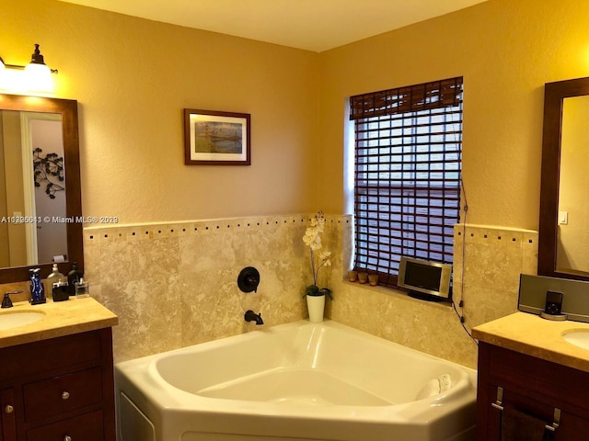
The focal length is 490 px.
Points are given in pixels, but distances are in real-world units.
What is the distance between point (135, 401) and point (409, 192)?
75.8 inches

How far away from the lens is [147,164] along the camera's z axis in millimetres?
2758

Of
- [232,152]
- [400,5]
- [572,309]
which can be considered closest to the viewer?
[572,309]

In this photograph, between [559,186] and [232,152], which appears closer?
[559,186]

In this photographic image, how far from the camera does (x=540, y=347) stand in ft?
5.76

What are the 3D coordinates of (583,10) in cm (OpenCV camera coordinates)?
(125, -91, 212)

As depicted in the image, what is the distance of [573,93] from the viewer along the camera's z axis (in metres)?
2.13

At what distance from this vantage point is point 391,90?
2982 mm

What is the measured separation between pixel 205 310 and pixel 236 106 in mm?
1294

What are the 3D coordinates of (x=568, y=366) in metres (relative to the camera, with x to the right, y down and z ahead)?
(0.95, 0.50, 1.69)

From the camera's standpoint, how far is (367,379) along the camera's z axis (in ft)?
9.70

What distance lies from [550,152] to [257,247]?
1.79 m

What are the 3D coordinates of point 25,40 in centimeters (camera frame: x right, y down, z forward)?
(-130, -87, 236)

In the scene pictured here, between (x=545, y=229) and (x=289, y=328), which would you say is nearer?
(x=545, y=229)

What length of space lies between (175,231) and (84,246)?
19.9 inches

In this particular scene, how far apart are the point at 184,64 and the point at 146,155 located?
588 mm

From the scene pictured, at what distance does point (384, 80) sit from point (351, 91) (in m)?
0.29

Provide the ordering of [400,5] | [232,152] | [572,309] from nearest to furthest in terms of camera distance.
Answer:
[572,309] → [400,5] → [232,152]

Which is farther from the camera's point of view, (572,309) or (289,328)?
(289,328)

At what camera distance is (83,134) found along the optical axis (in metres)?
2.54

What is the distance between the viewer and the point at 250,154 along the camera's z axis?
124 inches

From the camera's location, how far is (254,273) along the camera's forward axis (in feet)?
10.4

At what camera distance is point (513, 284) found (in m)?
2.38
